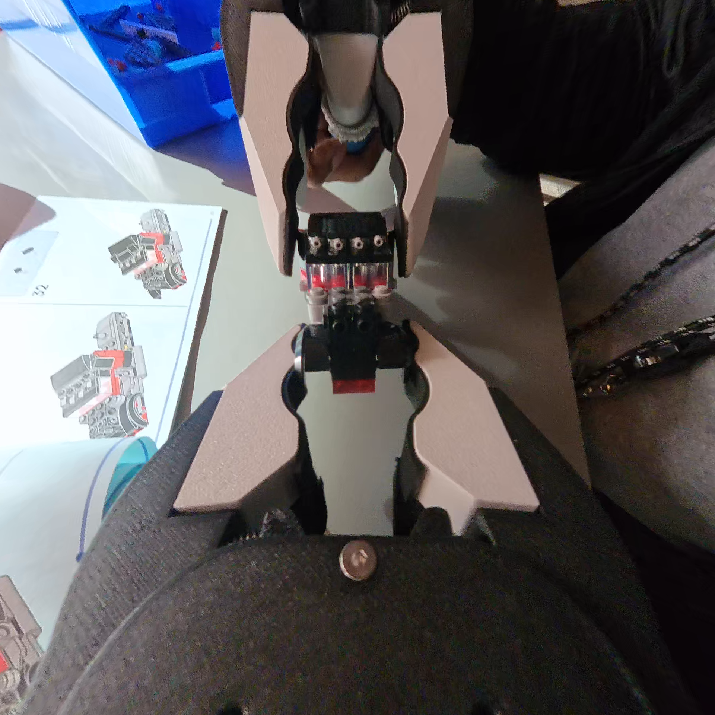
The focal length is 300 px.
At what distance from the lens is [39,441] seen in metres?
0.144

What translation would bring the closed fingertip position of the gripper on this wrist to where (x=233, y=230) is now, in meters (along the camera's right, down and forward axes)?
(-0.093, -0.079, 0.072)

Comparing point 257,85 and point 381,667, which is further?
point 257,85

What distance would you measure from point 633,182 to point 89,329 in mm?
390

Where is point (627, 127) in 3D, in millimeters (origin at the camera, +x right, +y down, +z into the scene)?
(220, -187, 244)

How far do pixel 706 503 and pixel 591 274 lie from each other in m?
0.164

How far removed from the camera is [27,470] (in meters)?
0.109

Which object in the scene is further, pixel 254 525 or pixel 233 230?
pixel 233 230

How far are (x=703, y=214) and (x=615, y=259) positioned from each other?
5.0 centimetres

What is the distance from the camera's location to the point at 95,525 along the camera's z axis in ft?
0.341

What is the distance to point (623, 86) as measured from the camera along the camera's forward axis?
229 mm

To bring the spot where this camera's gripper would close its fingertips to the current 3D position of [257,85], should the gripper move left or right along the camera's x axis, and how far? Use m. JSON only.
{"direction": "left", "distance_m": 0.040}

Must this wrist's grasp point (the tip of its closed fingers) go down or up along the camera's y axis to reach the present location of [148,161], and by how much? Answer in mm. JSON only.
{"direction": "up", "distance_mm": 147}

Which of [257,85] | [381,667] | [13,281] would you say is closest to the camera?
[381,667]

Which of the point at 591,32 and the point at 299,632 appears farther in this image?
the point at 591,32

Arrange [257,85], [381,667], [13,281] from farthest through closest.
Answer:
[13,281]
[257,85]
[381,667]

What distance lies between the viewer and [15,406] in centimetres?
15.1

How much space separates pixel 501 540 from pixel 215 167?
0.315m

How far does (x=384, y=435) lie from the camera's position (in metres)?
0.167

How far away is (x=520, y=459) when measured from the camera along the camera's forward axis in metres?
0.071

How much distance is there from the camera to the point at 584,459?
17.3cm

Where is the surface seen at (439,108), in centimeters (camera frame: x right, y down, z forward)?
(3.3, -10.0, 12.1)

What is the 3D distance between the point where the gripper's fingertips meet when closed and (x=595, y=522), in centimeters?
11.5

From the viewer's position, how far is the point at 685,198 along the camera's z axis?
0.621ft

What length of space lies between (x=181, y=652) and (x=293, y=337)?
0.299 ft

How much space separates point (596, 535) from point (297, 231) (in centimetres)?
13.9

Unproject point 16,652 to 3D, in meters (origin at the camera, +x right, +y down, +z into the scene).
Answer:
(-0.108, 0.093, 0.095)
